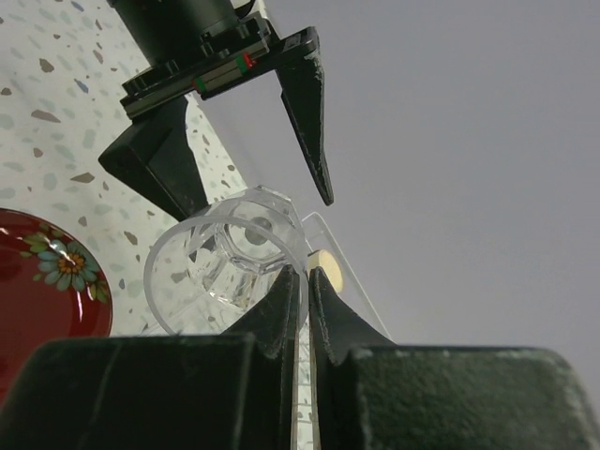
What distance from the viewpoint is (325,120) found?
1.972 feet

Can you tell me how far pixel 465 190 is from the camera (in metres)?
0.561

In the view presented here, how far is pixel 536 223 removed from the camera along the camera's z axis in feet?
1.773

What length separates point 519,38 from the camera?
0.476 metres

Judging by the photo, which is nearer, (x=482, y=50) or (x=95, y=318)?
(x=95, y=318)

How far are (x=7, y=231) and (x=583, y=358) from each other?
0.764m

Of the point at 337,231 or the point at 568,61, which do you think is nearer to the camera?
the point at 568,61

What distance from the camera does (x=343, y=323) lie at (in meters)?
0.088

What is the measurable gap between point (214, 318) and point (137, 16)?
0.498 feet

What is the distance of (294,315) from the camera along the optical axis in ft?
0.314

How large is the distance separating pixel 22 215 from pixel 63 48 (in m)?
0.257

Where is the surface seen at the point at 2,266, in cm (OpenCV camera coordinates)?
(-24.0, 2.8, 28.6)

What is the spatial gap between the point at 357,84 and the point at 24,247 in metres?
0.474

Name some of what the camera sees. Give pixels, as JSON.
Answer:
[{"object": "clear faceted glass", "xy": [230, 248]}]

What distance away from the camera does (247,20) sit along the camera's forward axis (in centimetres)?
17.7

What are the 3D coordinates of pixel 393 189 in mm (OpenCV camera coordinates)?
(139, -66, 599)

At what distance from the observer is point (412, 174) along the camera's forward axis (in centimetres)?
58.1
